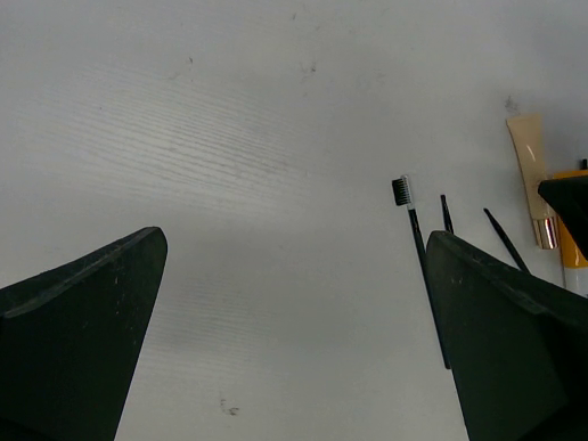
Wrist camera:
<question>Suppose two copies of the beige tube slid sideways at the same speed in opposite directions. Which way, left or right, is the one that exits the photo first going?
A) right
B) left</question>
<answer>A</answer>
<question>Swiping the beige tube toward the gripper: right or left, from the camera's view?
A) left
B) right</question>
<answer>A</answer>
